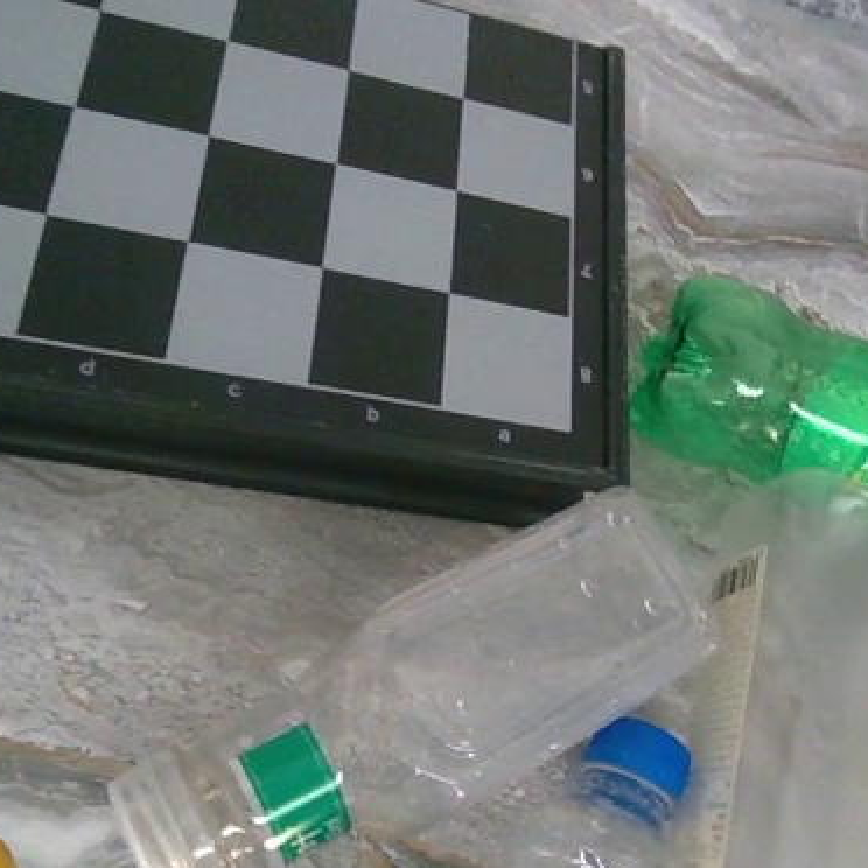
Q1. Considering only the vertical axis of the image, is the green bottle down or up from the label?
A1. up

Q2. Relative to the label, which way is the green bottle in the photo: right or left?
A2. right

Q3. With an aperture of 4 cm, is the gripper wide enough for the label? Return a boolean.
A3. true

